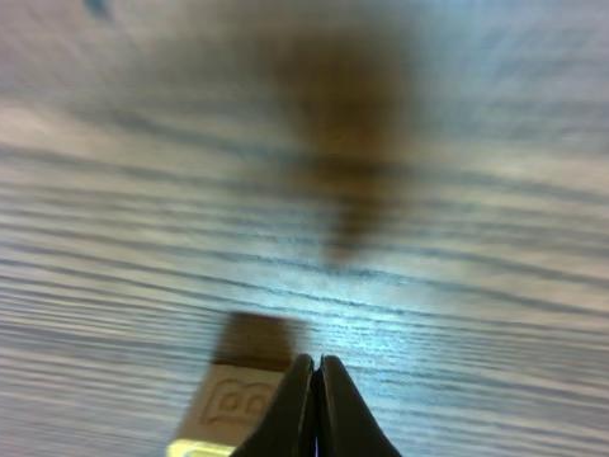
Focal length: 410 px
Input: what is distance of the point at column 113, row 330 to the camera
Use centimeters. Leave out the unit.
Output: 13.6
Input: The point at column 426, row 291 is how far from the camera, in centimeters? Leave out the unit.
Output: 11.7
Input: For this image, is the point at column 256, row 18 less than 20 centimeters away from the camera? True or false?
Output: true
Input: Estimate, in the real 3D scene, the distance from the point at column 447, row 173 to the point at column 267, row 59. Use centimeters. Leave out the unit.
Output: 5.3
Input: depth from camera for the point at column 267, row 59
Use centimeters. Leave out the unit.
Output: 10.0
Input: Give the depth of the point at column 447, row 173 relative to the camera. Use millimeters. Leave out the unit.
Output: 104
